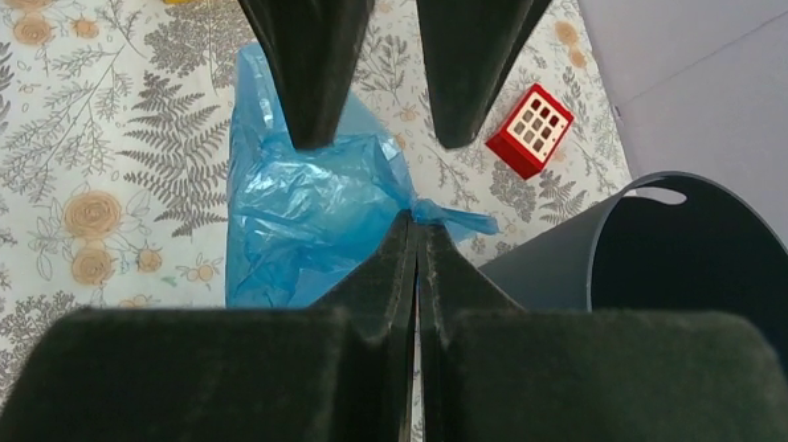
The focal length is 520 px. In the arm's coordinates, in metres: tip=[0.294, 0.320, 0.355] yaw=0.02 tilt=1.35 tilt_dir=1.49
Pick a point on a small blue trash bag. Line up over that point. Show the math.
Small blue trash bag: pixel (311, 213)
Where the gripper would land: (257, 343)
Gap right in the picture ≈ -0.027 m (measured in the arm's xy plane; from this camera angle, the point appears right of the landing spot)
Gap up in the picture ≈ 0.006 m
Picture right, in the arm's axes = (cos(yaw), sin(yaw)) = (cos(0.02), sin(0.02)) = (1.000, 0.020)
Picture up, in the arm's axes = (-sin(yaw), cos(yaw)) = (-0.020, 1.000)
Move = gap right × picture right + gap up × picture up = -0.027 × (1.000, 0.020) + 0.006 × (-0.020, 1.000) = (-0.027, 0.005) m
New position = tip + move = (0.294, 0.320) + (-0.027, 0.005) = (0.267, 0.325) m
Length of the move = √((-0.027)² + 0.005²) = 0.027 m
Lined up to begin with (within 0.02 m)? 0.027 ≥ 0.02, so no
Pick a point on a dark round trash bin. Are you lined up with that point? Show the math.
Dark round trash bin: pixel (694, 253)
Where the gripper would land: (257, 343)
Gap right in the picture ≈ 0.291 m
Gap up in the picture ≈ 0.059 m
Picture right, in the arm's axes = (cos(yaw), sin(yaw)) = (cos(0.02), sin(0.02)) = (1.000, 0.020)
Picture up, in the arm's axes = (-sin(yaw), cos(yaw)) = (-0.020, 1.000)
Move = gap right × picture right + gap up × picture up = 0.291 × (1.000, 0.020) + 0.059 × (-0.020, 1.000) = (0.290, 0.065) m
New position = tip + move = (0.294, 0.320) + (0.290, 0.065) = (0.584, 0.385) m
Length of the move = √(0.290² + 0.065²) = 0.297 m
Lined up (within 0.02 m)? 0.297 ≥ 0.02, so no
